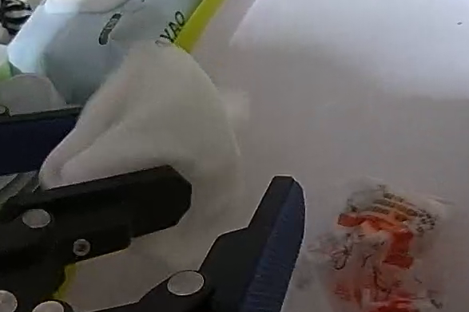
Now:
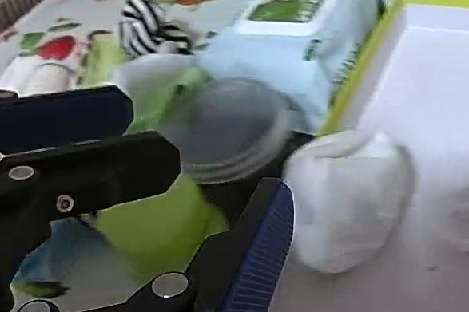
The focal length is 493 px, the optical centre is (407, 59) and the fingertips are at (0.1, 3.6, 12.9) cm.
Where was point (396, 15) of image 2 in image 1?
out of view
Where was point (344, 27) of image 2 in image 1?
out of view
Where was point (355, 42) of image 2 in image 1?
[179, 10]
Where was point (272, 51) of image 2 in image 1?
[71, 33]
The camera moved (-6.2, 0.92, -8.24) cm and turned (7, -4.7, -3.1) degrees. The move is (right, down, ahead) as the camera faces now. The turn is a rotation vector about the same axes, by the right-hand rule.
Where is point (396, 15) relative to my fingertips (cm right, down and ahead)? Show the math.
In image 1: out of view, so can't triangulate
Depth by eye ~ 38.0 cm
Right of the camera = (x - centre x) * depth / focal length = (396 - 407) * 38.0 / 493 = -0.8 cm
Down from the camera = (y - centre y) * depth / focal length = (15 - 59) * 38.0 / 493 = -3.4 cm
From the fingertips = (right, down, depth) - fingertips = (-0.8, -3.4, 38.0) - (0.1, 3.6, 12.9) = (-0.9, -7.0, 25.1) cm
Is that point where the fingertips would close? no
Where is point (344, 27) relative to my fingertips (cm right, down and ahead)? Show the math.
In image 1: out of view, so can't triangulate
Depth by eye ~ 31.6 cm
Right of the camera = (x - centre x) * depth / focal length = (344 - 407) * 31.6 / 493 = -4.0 cm
Down from the camera = (y - centre y) * depth / focal length = (27 - 59) * 31.6 / 493 = -2.1 cm
From the fingertips = (right, down, depth) - fingertips = (-4.0, -2.1, 31.6) - (0.1, 3.6, 12.9) = (-4.1, -5.7, 18.7) cm
Is that point where the fingertips would close? no
